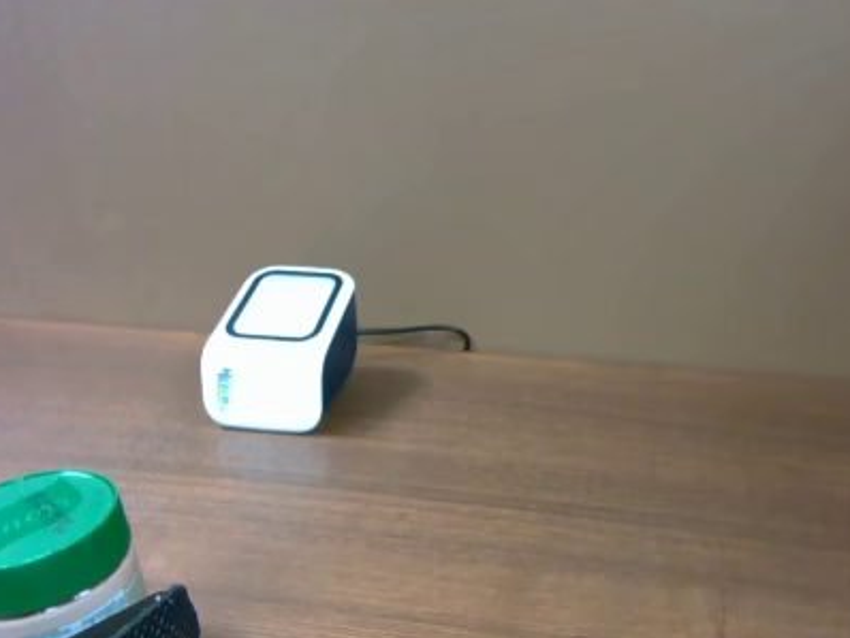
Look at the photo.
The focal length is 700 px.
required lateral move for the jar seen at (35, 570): left
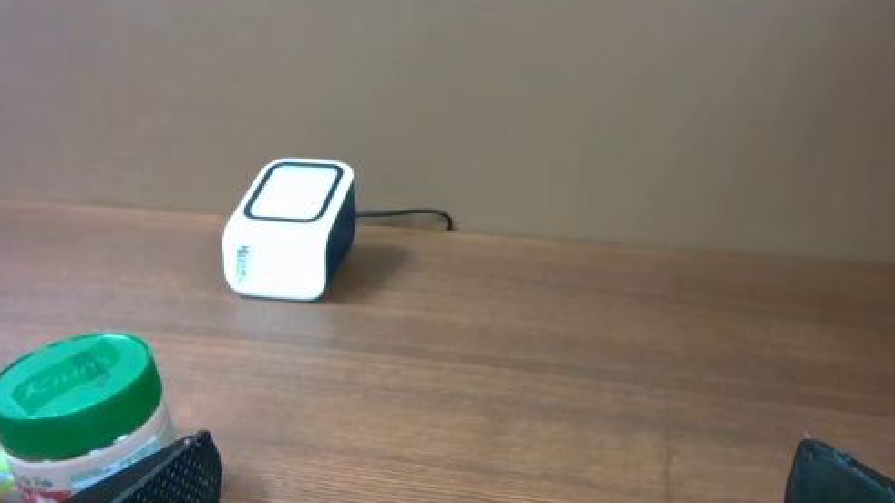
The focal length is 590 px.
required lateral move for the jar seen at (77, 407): left
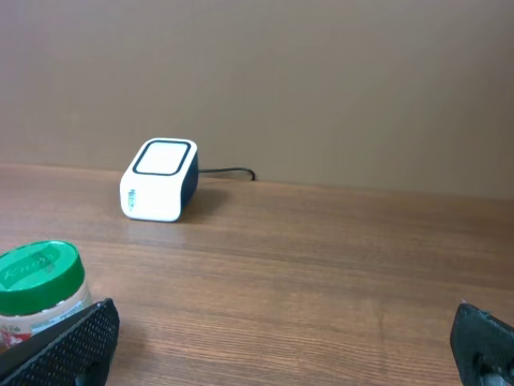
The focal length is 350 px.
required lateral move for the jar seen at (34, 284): left
